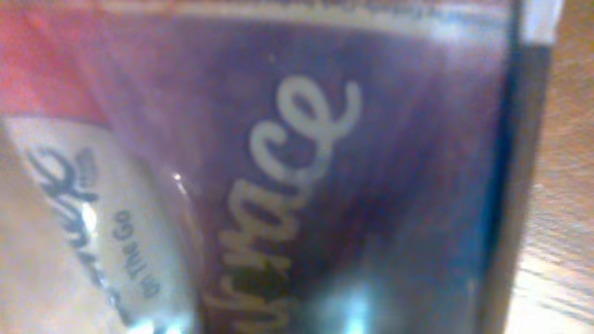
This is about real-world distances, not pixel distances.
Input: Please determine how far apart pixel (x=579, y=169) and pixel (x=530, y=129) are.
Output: 0.026m
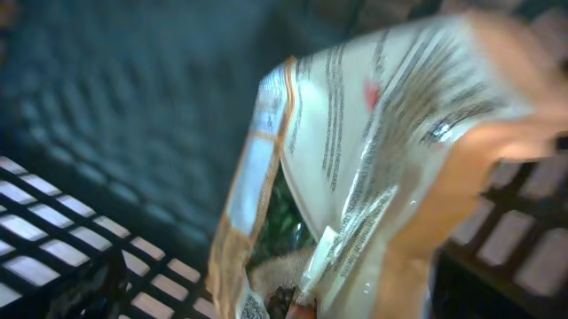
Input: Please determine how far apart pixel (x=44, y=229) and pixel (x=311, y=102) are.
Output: 0.210m
